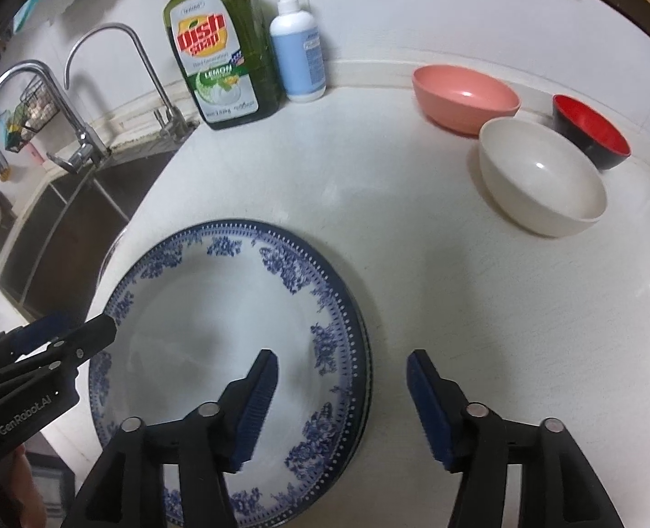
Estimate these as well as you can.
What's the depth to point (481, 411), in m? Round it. about 0.07 metres
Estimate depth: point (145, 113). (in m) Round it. about 0.42 metres
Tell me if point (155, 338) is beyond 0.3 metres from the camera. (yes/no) no
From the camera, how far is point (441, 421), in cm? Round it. about 7 centimetres
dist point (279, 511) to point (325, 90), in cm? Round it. about 45 centimetres
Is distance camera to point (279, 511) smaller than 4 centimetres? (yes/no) no
